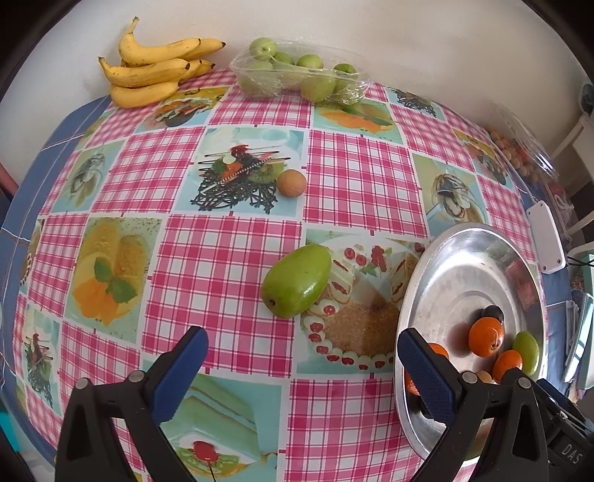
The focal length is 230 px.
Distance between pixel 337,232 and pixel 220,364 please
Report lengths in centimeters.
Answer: 14.1 centimeters
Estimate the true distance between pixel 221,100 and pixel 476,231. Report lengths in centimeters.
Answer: 35.2 centimeters
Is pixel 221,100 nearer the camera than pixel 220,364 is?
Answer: no
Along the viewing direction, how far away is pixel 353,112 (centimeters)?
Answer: 25.5 centimeters
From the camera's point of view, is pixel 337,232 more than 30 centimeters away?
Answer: no
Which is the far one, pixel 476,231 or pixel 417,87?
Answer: pixel 417,87
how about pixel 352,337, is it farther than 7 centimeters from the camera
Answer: yes
